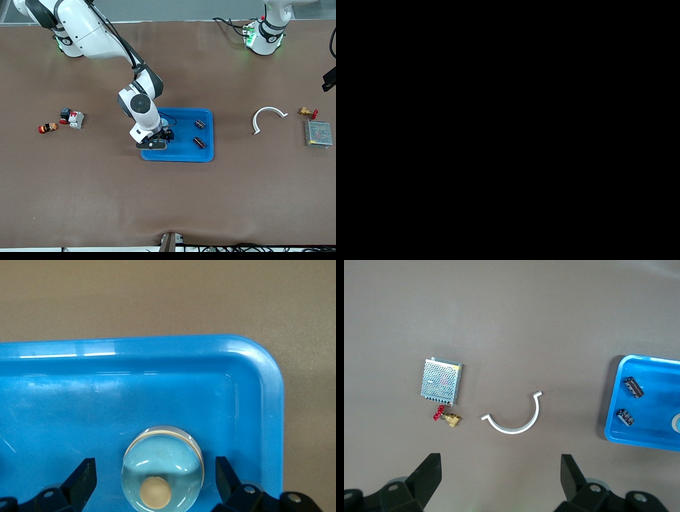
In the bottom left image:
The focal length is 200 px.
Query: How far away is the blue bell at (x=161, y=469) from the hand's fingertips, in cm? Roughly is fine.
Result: 3 cm
